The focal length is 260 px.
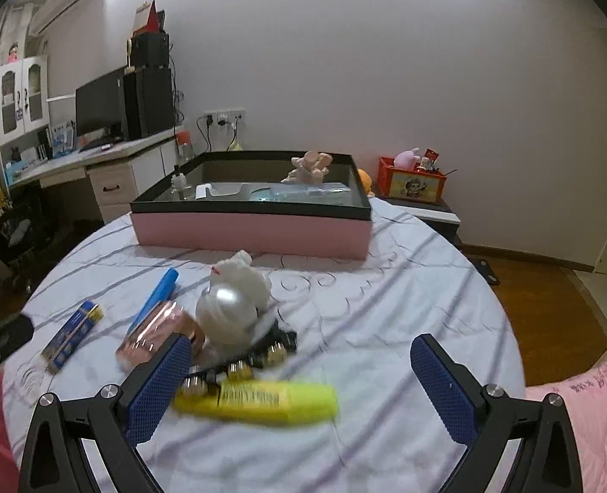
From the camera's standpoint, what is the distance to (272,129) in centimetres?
128.6

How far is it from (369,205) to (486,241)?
5.724 feet

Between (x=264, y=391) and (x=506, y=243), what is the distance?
2.036 m

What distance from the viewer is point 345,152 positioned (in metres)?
1.322

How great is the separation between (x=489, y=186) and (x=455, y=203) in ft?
0.912

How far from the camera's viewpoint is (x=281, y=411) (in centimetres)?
12.7

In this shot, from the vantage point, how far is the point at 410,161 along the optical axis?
1.147 m

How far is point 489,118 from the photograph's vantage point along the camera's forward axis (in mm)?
1083

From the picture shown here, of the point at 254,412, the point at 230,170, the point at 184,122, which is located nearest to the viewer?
the point at 254,412

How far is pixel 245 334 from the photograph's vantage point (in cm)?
16.9

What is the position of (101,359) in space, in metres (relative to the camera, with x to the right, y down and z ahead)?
(-0.160, 0.086, 0.147)

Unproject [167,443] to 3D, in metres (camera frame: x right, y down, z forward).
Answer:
(-0.081, 0.115, 0.106)

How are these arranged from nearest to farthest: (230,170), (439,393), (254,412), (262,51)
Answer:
(439,393) → (254,412) → (230,170) → (262,51)

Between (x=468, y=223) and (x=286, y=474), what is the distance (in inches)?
69.38

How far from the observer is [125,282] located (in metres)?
0.225

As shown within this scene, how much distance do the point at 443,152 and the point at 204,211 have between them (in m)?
1.418

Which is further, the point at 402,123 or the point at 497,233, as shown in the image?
the point at 497,233

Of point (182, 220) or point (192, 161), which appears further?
point (192, 161)

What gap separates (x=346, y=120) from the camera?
4.032 ft

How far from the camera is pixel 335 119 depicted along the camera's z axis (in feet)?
4.045

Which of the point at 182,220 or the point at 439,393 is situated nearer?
the point at 439,393

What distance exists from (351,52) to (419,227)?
3.826ft

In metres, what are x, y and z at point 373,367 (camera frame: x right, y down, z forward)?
(0.049, 0.082, 0.162)
